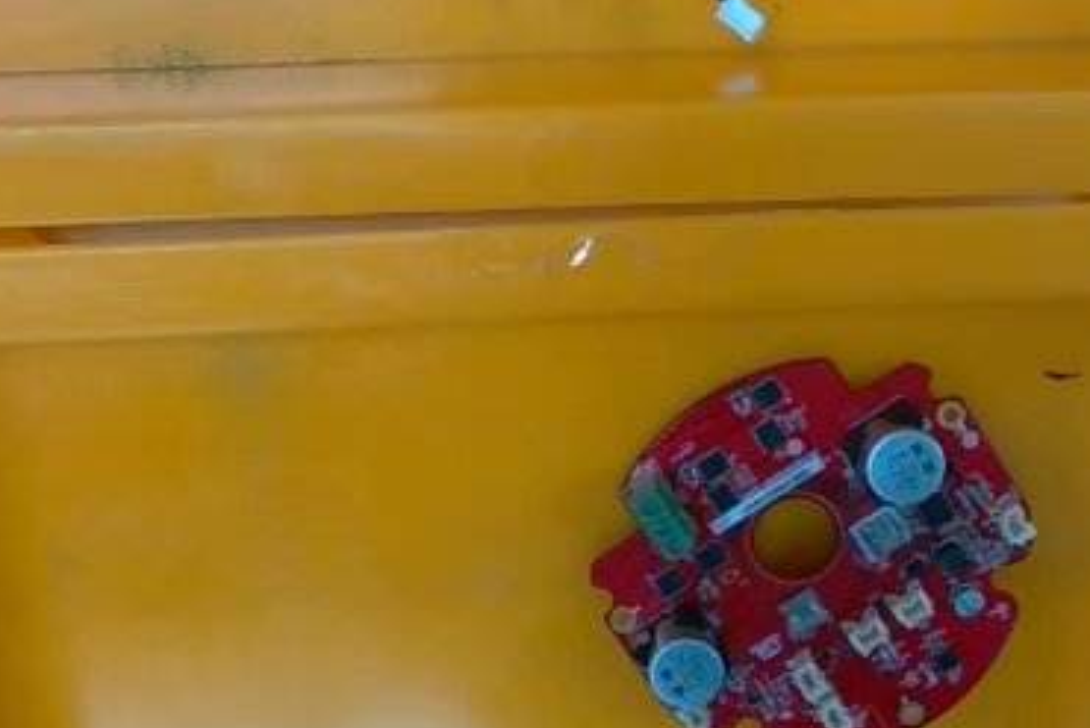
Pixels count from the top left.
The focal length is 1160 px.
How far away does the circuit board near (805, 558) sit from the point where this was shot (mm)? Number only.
262
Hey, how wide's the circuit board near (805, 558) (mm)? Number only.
89
